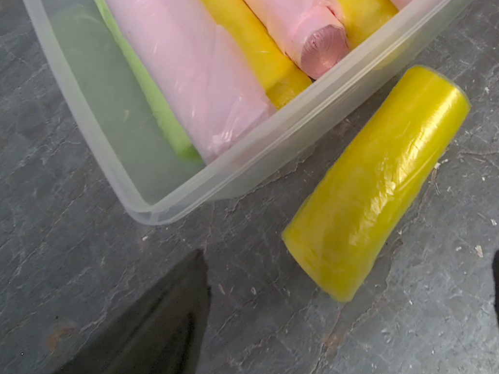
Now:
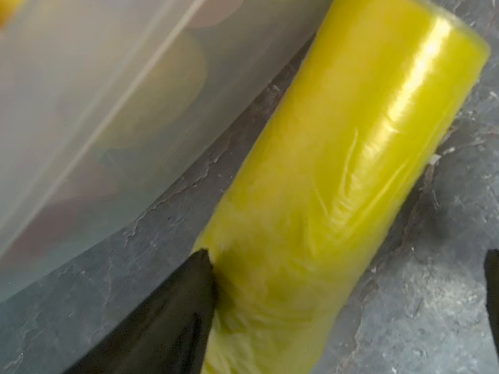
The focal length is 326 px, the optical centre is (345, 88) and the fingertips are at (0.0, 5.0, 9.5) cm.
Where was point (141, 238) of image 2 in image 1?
[238, 213]
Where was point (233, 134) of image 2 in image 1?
[317, 145]
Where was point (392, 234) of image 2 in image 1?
[413, 209]
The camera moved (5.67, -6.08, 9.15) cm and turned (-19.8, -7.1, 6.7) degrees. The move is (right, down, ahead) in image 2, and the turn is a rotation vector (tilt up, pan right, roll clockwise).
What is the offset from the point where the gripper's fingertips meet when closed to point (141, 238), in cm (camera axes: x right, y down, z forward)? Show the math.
Match in image 1: (238, 213)
Lens distortion: small
Without the rotation = (238, 213) rotated by (19.8, 7.1, -6.7) degrees = (295, 101)
Shift in x = 295 - 141 = 154 px
Pixels from centre = 295 - 345 = -50 px
Depth = (focal length · move right - pixels from centre · move ahead) / shift = (326 · 5.67 - (-50) · 9.15) / 154 = (1848.42 - (-457.5)) / 154 = 2305.92 / 154 = 15.0 cm
Right of the camera ≈ -9.4 cm
Down from the camera ≈ 6.5 cm
From the fingertips = (right, down, depth) - fingertips = (-9.4, 6.5, 15.0) - (0.0, 5.0, 9.5) = (-9.4, 1.5, 5.5) cm
If I closed now, would that point be between the fingertips? no
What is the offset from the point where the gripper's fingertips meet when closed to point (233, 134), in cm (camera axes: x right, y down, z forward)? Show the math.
Match in image 1: (317, 145)
Lens distortion: small
Without the rotation = (317, 145) rotated by (19.8, 7.1, -6.7) degrees = (358, 32)
Shift in x = 358 - 233 = 125 px
Pixels from centre = 358 - 345 = 13 px
Depth = (focal length · move right - pixels from centre · move ahead) / shift = (326 · 5.67 - 13 · 9.15) / 125 = (1848.42 - 118.95) / 125 = 1729.47 / 125 = 13.8 cm
Right of the camera ≈ -4.7 cm
Down from the camera ≈ 1.8 cm
From the fingertips = (right, down, depth) - fingertips = (-4.7, 1.8, 13.8) - (0.0, 5.0, 9.5) = (-4.7, -3.2, 4.3) cm
If I closed now, would that point be between the fingertips? no
